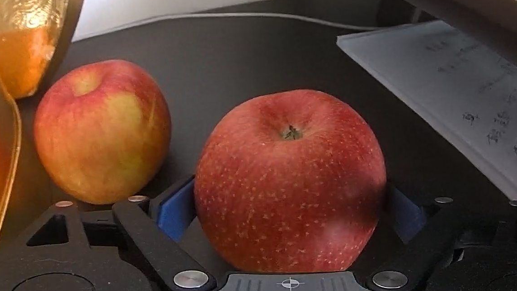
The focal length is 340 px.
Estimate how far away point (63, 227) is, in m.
0.071
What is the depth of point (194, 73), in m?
0.286
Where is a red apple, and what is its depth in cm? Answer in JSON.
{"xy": [290, 178], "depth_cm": 10.7}
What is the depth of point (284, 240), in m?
0.102
